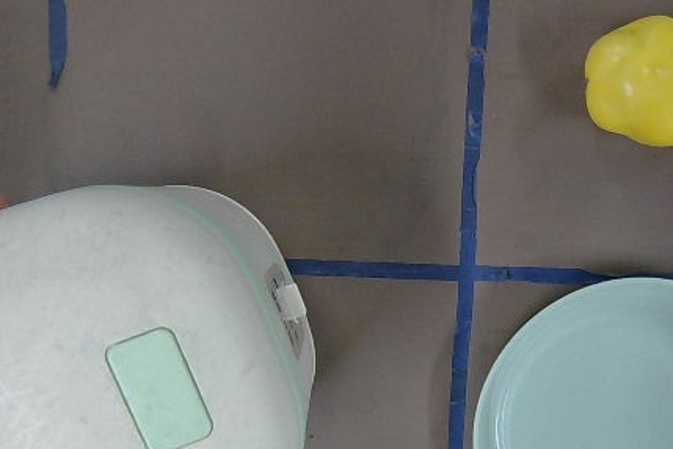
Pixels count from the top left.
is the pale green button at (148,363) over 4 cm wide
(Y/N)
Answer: N.
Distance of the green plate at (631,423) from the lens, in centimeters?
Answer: About 47.3 cm.
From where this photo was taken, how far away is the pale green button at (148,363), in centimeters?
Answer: About 26.5 cm.
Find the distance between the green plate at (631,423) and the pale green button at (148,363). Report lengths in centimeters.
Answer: About 32.1 cm.
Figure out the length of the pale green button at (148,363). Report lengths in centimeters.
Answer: About 4.4 cm.
